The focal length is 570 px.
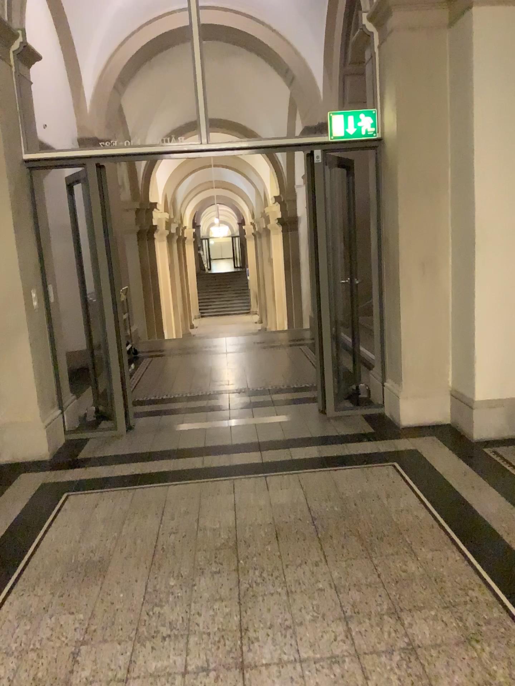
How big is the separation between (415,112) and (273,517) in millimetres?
2891

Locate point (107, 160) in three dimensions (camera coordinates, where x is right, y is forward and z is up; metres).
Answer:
(-1.14, 4.30, 1.36)

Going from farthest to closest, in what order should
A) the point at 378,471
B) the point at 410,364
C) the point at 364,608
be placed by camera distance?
the point at 410,364
the point at 378,471
the point at 364,608

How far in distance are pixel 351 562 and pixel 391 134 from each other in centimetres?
290

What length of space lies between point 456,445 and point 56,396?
315cm

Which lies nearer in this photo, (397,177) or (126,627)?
(126,627)

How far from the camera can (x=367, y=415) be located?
465 cm

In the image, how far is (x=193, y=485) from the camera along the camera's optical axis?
3527 millimetres

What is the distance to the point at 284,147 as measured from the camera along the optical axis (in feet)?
14.5

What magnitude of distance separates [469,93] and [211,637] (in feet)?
11.4

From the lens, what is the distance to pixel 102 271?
14.5 ft

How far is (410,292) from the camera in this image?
427 centimetres

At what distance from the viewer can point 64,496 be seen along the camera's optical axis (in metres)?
3.49

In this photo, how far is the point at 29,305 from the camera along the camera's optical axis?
4.06 meters

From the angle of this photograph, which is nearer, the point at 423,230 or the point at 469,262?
the point at 469,262

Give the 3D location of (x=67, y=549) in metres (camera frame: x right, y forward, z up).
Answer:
(-0.96, 2.85, -1.04)

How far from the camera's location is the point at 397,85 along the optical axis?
395cm

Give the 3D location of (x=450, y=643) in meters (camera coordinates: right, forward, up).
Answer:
(0.68, 2.02, -1.07)

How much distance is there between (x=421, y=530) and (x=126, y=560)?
1.43 metres

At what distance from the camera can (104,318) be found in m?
4.47

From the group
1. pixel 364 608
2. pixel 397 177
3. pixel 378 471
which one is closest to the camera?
pixel 364 608

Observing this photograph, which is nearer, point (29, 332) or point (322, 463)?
point (322, 463)

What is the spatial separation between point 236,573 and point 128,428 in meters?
2.37
